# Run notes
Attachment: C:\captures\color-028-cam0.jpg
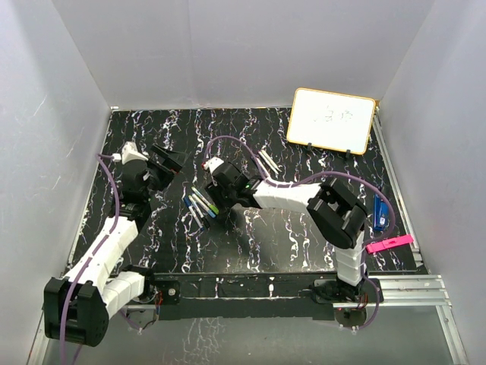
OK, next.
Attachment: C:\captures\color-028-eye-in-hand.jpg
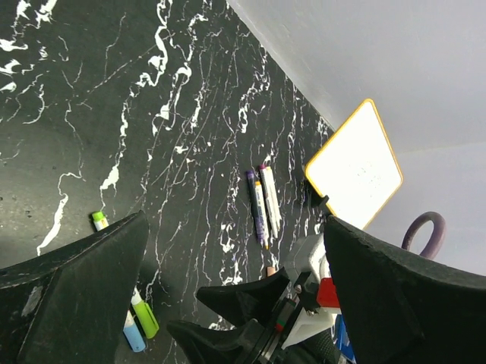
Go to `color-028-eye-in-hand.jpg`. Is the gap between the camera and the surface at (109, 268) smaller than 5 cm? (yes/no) No
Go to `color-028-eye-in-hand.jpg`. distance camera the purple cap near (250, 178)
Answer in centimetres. 47.4
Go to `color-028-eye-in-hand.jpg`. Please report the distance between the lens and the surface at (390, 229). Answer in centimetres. 82.6
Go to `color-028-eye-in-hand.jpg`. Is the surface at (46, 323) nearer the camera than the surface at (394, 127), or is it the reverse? surface at (46, 323)
